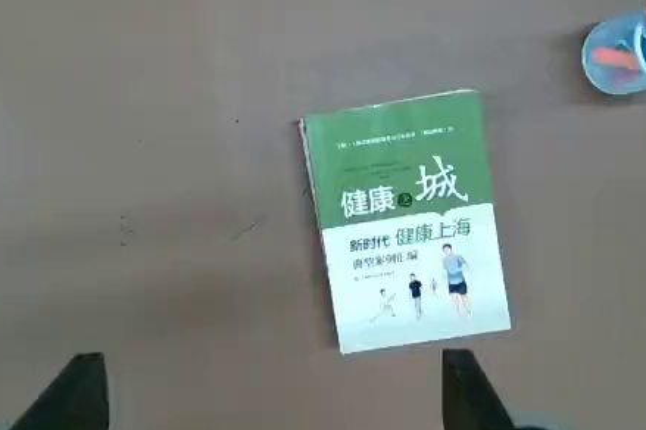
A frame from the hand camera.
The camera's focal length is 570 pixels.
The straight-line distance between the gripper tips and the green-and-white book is 42.0 cm.
